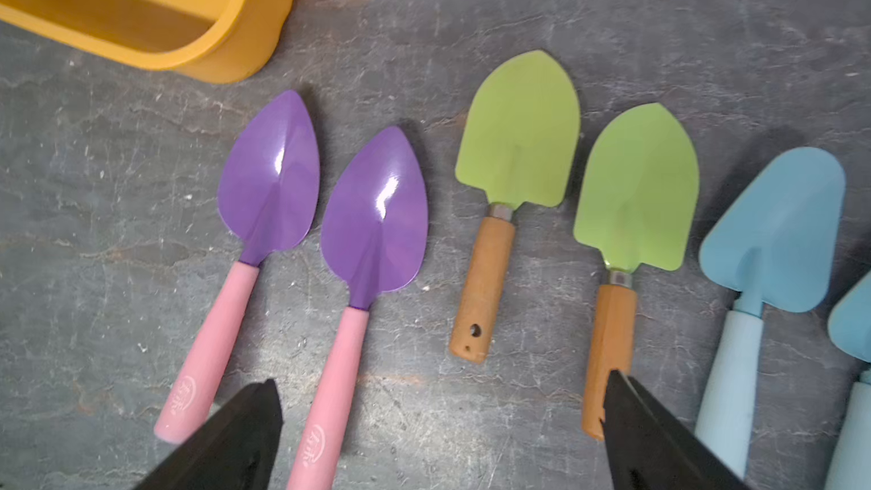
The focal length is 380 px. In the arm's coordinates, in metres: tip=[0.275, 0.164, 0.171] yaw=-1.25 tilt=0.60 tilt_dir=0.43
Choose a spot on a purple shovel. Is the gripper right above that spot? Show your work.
Purple shovel: at (269, 186)
Where the gripper would land: (452, 319)
Offset right in the picture ~ -0.129 m
Offset up in the picture ~ 0.079 m
Picture right, in the arm's axes = (cos(yaw), sin(yaw)) = (cos(-1.25), sin(-1.25)) = (0.315, -0.949)
Picture up, in the arm's axes = (-sin(yaw), cos(yaw)) = (0.949, 0.315)
Move = offset right * picture right + offset up * picture up = -0.129 * (0.315, -0.949) + 0.079 * (0.949, 0.315) = (0.034, 0.147) m
Goal = tip + move = (0.275, 0.164) + (0.034, 0.147) = (0.309, 0.311) m
Length of the move = sqrt(0.034**2 + 0.147**2) = 0.151 m
Lined up (within 0.02 m)? 0.151 >= 0.02, so no
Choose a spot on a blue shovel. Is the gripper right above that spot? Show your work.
Blue shovel: at (767, 250)
Where the gripper would land: (452, 319)
Offset right in the picture ~ 0.191 m
Offset up in the picture ~ 0.041 m
Picture right, in the arm's axes = (cos(yaw), sin(yaw)) = (cos(-1.25), sin(-1.25)) = (0.315, -0.949)
Picture up, in the arm's axes = (-sin(yaw), cos(yaw)) = (0.949, 0.315)
Move = offset right * picture right + offset up * picture up = 0.191 * (0.315, -0.949) + 0.041 * (0.949, 0.315) = (0.099, -0.168) m
Goal = tip + move = (0.275, 0.164) + (0.099, -0.168) = (0.374, -0.004) m
Length of the move = sqrt(0.099**2 + (-0.168)**2) = 0.195 m
Lined up (within 0.02 m)? 0.195 >= 0.02, so no
